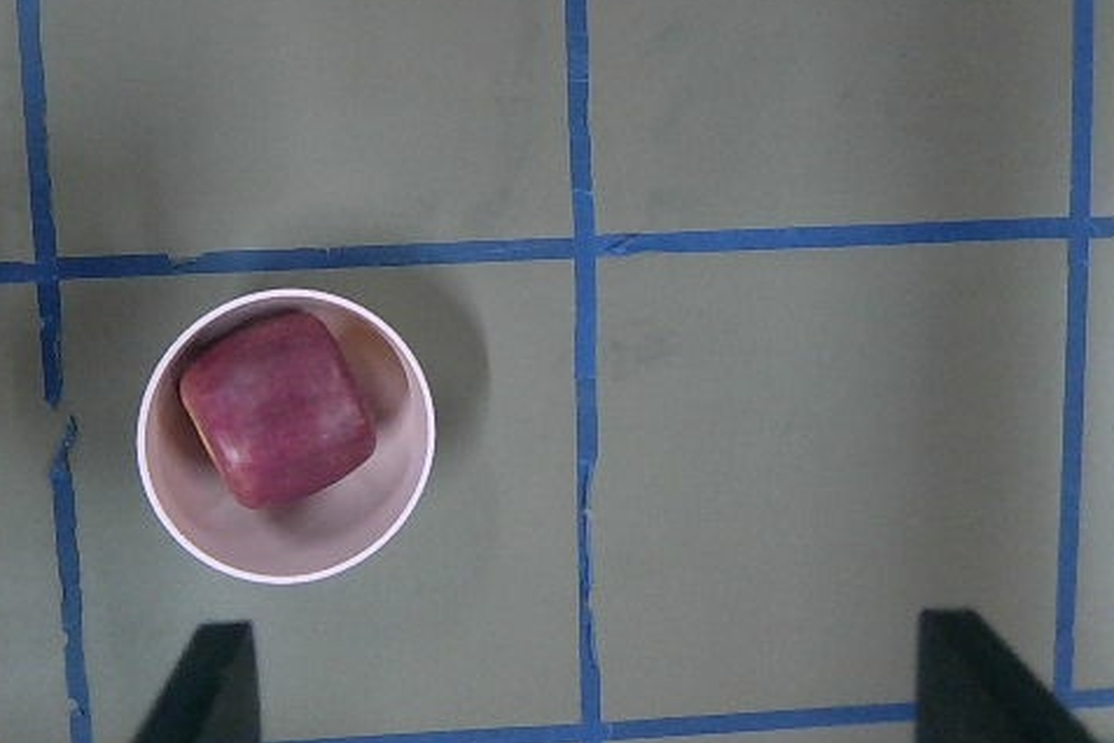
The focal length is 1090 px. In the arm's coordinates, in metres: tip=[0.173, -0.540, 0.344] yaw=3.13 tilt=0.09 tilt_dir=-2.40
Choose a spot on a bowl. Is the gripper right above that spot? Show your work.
Bowl: pixel (384, 512)
Going straight down, the gripper lands at: (486, 343)
Offset right in the picture ~ -0.046 m
Offset up in the picture ~ -0.068 m
Picture right, in the arm's axes = (cos(yaw), sin(yaw)) = (cos(3.13), sin(3.13)) = (-1.000, 0.012)
Picture up, in the arm's axes = (-sin(yaw), cos(yaw)) = (-0.012, -1.000)
Move = offset right * picture right + offset up * picture up = -0.046 * (-1.000, 0.012) + (-0.068) * (-0.012, -1.000) = (0.047, 0.067) m
Target = tip + move = (0.173, -0.540) + (0.047, 0.067) = (0.220, -0.473) m
Distance to move = sqrt(0.047**2 + 0.067**2) = 0.082 m
Lined up (within 0.02 m)? 0.082 >= 0.02, so no
